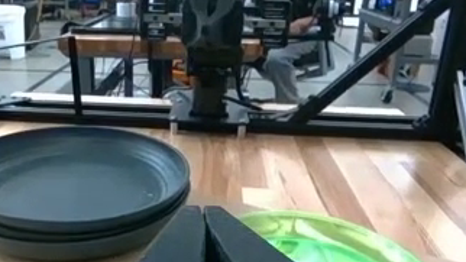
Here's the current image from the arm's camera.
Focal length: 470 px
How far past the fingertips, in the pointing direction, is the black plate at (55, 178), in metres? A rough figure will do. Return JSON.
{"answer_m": 0.33}

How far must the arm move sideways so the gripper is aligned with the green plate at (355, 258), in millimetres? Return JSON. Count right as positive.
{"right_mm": 132}

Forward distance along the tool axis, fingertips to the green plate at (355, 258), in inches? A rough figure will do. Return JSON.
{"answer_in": 8}

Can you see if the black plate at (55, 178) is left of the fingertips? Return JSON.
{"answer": true}

